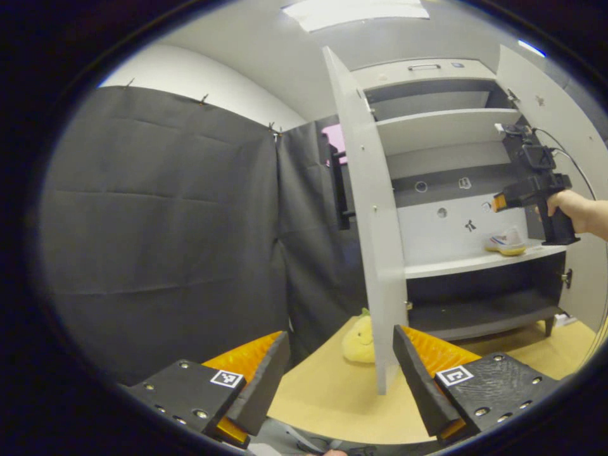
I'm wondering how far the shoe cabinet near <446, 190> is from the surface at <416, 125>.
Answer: 31.0 centimeters
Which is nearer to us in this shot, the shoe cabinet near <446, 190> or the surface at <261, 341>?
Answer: the surface at <261, 341>
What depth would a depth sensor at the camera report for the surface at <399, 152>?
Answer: 72.6 centimeters
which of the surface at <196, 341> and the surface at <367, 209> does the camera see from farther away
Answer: the surface at <196, 341>
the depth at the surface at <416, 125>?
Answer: 51.2 centimeters
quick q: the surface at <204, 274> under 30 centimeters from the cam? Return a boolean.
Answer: false
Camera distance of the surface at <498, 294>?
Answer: 41.4 centimeters
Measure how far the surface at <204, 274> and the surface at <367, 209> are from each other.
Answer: 72.2 centimeters
